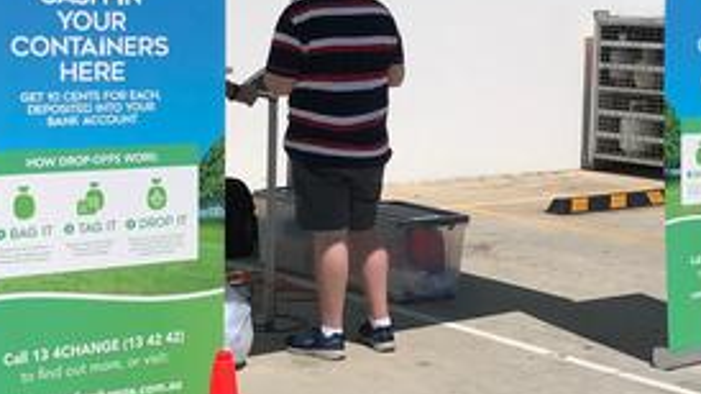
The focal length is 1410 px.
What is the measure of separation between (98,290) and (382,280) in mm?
2285

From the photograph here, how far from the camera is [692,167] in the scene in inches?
263

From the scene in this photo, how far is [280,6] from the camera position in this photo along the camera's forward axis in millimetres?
12094

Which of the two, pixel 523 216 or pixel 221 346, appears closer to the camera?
pixel 221 346

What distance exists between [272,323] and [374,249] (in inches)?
37.2

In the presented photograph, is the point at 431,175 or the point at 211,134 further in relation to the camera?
the point at 431,175

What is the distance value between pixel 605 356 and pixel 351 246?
4.47 ft

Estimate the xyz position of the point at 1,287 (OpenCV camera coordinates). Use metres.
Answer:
(-1.12, 0.29, 4.59)

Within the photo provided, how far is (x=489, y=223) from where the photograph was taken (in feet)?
36.1

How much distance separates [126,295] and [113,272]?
99 mm

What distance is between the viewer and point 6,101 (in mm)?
4531

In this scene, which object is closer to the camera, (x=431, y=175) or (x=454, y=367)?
(x=454, y=367)

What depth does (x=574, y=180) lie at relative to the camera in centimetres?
1387

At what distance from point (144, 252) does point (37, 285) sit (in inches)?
15.6

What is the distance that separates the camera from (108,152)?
476 cm

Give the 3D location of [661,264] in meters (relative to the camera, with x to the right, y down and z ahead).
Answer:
(2.12, 0.46, 9.63)

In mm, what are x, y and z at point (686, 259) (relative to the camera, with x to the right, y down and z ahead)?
(1601, 298, 6702)

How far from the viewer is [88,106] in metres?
4.70

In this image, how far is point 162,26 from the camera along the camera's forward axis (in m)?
4.85

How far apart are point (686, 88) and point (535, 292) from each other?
2.20 meters

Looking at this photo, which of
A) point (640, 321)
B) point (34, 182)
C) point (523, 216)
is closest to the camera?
point (34, 182)

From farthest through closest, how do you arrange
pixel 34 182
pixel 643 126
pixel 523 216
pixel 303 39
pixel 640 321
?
pixel 643 126
pixel 523 216
pixel 640 321
pixel 303 39
pixel 34 182

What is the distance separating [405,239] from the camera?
799 cm
